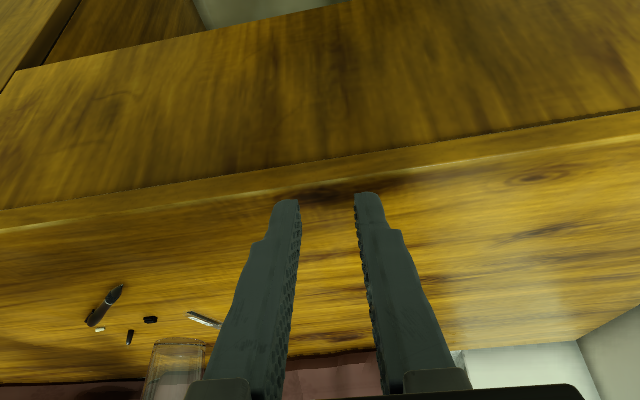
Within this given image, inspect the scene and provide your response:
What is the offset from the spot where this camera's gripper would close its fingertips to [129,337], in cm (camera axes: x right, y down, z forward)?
(-24.1, 16.6, 28.3)

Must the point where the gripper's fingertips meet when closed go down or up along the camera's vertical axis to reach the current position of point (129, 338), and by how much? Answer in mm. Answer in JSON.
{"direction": "down", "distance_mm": 167}

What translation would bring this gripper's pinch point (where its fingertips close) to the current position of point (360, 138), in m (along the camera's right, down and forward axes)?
(0.023, -0.046, 0.069)

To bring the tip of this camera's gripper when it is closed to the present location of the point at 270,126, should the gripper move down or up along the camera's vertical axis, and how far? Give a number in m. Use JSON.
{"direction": "up", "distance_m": 0.058}

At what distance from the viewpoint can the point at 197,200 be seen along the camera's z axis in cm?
22.8

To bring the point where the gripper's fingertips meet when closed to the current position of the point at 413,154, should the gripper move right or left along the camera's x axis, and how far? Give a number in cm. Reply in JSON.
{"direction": "right", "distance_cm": 5.2}

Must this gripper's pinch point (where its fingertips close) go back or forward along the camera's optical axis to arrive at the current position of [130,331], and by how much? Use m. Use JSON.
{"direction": "forward", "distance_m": 0.286}

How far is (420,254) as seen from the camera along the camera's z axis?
0.310 m

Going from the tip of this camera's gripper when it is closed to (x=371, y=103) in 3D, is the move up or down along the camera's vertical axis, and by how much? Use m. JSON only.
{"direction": "up", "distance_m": 0.073}

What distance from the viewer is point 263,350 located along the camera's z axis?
0.084 metres

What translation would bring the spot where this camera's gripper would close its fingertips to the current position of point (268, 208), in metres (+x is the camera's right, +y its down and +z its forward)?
(-0.037, 0.000, 0.071)

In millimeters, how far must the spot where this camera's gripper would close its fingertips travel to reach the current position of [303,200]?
66

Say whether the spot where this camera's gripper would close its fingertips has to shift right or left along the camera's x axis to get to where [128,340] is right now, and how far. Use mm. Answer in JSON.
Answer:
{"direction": "left", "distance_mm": 241}

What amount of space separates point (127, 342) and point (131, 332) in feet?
0.040

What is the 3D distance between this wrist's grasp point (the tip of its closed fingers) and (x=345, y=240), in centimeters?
11.8

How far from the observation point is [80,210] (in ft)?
0.791

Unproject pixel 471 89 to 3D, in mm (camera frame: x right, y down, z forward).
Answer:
(102, -74, 243)

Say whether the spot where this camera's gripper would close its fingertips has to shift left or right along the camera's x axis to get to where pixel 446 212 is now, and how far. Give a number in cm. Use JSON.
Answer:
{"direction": "right", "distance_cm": 8.5}
